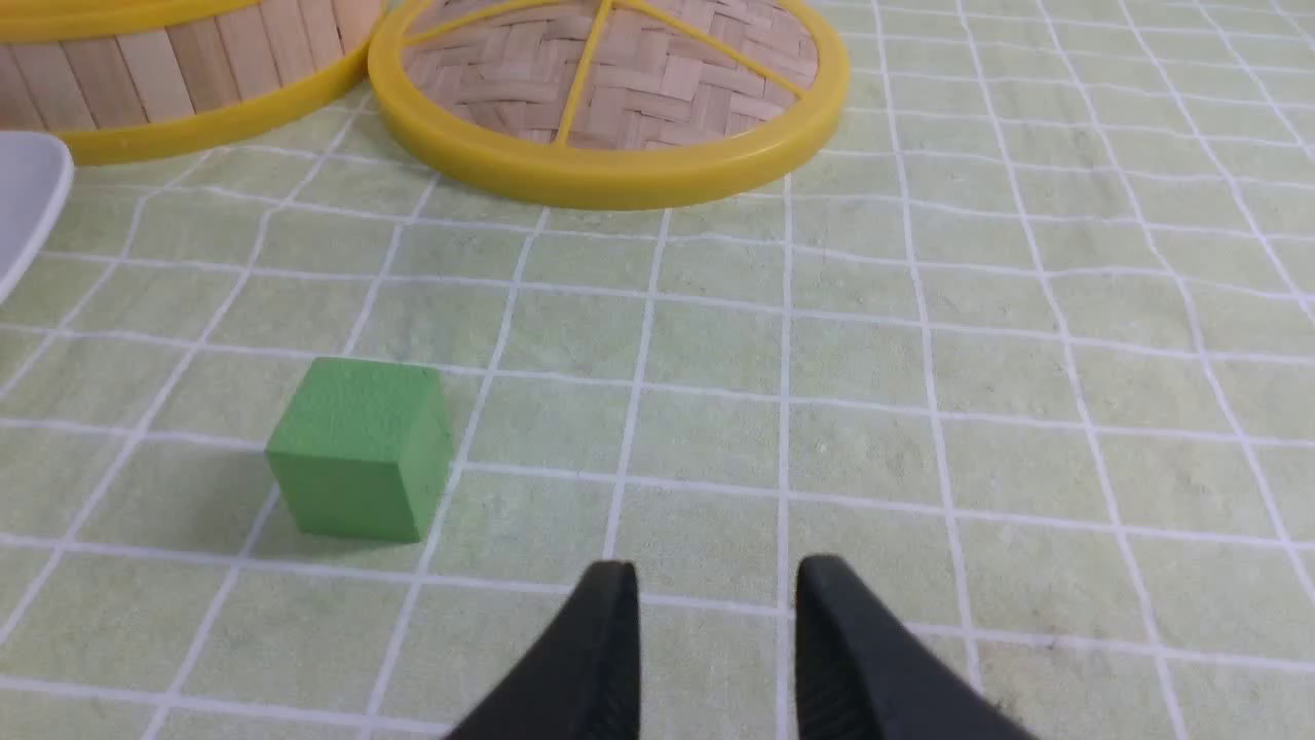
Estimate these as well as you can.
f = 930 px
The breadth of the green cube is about 52 mm.
